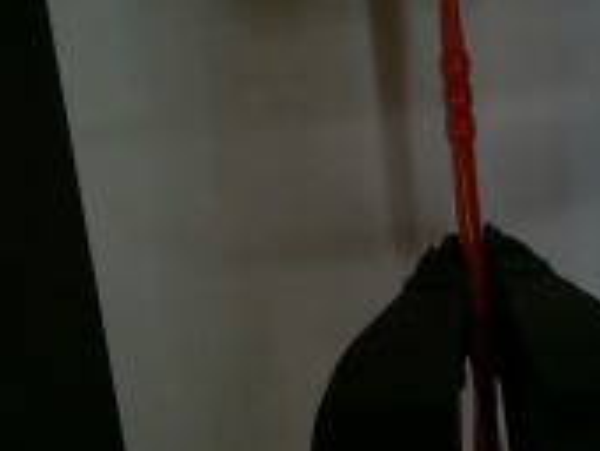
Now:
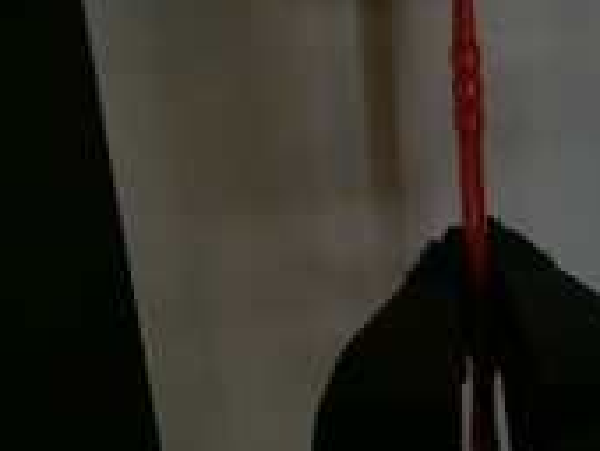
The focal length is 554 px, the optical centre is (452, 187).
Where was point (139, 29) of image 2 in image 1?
[104, 68]
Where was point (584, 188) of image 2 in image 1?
[541, 210]
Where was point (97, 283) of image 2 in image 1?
[69, 316]
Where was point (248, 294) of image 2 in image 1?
[211, 324]
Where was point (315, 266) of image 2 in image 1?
[275, 295]
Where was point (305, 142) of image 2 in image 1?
[262, 172]
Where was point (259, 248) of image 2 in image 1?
[220, 278]
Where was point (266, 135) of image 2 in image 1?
[225, 166]
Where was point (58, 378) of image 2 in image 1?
[33, 411]
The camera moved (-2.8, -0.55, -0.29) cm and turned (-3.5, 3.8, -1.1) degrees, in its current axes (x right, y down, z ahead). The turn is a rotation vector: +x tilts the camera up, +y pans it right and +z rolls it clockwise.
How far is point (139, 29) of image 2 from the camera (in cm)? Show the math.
Match in image 1: (104, 68)
Lens distortion: small, but non-square pixels can throw off triangulation
Estimated depth ≈ 18.2 cm
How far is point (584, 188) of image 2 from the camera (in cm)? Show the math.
Match in image 1: (541, 210)
Lens distortion: small
Without the rotation = (541, 210) rotated by (3.5, -3.8, 1.1) degrees = (503, 177)
Parallax in x = 503 − 584 = -81 px
Pixels from centre = 503 − 452 = 51 px
Depth = (focal length × move right − pixels from centre × move ahead) / parallax = (554 × (-2.8) − 51 × (-0.29)) / (-81) = (-1551.2 − (-14.79)) / (-81) = -1536.41 / (-81) = 19.0 cm
